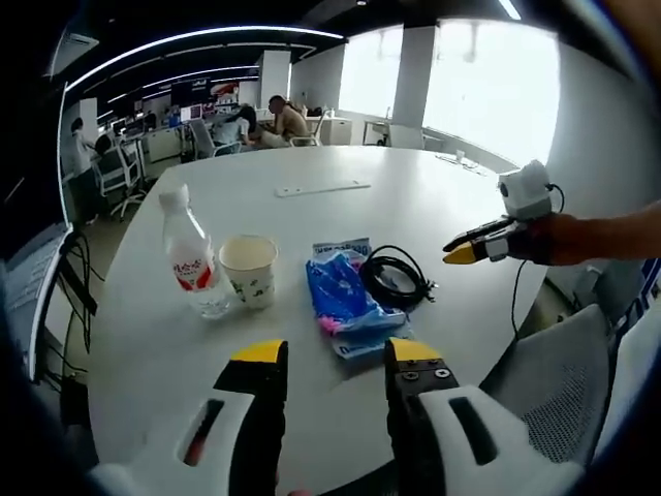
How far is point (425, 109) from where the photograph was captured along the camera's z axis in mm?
2375

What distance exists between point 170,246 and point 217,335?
4.98 inches

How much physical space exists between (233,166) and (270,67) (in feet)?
18.223

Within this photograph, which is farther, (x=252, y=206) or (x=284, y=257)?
(x=252, y=206)

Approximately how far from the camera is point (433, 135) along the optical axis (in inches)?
95.90

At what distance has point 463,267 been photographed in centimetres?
38.3

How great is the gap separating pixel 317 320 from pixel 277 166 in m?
0.661

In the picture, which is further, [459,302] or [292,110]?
[292,110]

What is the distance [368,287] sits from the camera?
0.293m

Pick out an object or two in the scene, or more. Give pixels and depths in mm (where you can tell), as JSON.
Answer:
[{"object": "clear water bottle", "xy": [194, 255]}, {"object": "paper cup", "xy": [251, 270], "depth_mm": 224}, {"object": "blue plastic packet", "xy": [346, 302], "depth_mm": 274}, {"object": "big round white table", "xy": [413, 196], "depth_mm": 644}, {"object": "flat white strip", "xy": [317, 189], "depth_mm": 603}, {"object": "black coiled cable", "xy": [395, 278]}]

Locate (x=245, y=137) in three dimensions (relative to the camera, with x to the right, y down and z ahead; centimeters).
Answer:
(-105.8, -124.8, 214.2)

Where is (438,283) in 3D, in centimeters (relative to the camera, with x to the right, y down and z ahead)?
(17.4, 6.4, 34.1)

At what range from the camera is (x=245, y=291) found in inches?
9.64

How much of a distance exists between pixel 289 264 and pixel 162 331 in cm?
23.1

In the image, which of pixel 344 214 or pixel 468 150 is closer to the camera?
pixel 344 214

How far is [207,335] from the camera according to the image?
0.737 ft

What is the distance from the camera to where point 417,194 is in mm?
666

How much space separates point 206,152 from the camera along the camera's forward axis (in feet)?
6.118
